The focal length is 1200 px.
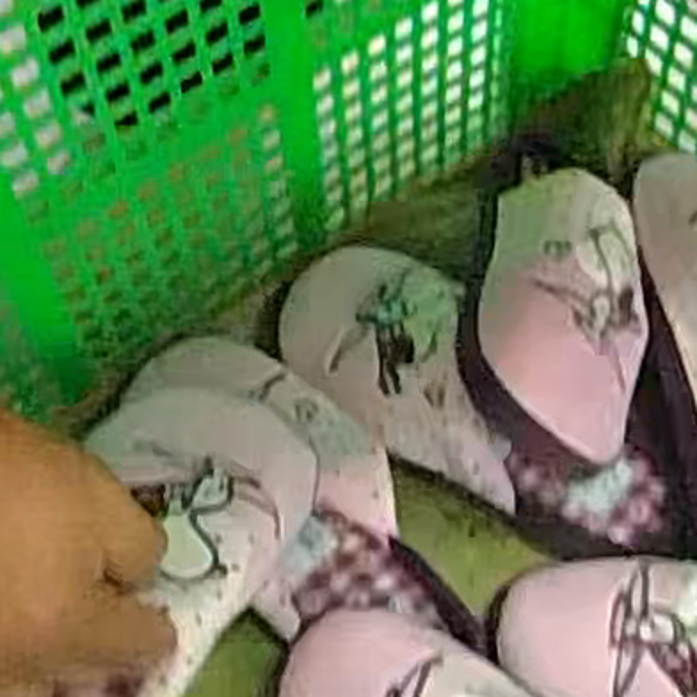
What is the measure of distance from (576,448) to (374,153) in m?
0.23

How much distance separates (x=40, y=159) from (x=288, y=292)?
191 mm

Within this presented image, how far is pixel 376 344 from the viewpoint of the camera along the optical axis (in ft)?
2.01

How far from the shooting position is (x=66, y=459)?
15.21 inches

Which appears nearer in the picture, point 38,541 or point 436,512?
point 38,541

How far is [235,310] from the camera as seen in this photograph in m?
0.68

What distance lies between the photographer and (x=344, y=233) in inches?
27.66

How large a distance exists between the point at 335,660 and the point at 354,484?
107mm

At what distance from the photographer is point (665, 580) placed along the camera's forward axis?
534mm

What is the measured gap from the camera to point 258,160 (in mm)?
623

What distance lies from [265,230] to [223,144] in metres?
0.07

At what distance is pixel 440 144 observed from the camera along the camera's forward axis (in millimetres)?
715

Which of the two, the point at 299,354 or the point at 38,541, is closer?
the point at 38,541

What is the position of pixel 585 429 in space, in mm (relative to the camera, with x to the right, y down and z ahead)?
(104, 36, 526)

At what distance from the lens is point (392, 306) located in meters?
0.62

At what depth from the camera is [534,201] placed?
0.58 m

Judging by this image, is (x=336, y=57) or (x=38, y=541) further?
(x=336, y=57)

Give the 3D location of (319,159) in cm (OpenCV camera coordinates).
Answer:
(-1.6, -9.9, 65.5)

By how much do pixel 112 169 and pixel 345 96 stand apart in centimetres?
14.0

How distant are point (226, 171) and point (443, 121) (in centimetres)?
15.1

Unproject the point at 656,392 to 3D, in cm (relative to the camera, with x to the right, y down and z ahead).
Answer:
(15.2, 2.2, 59.3)
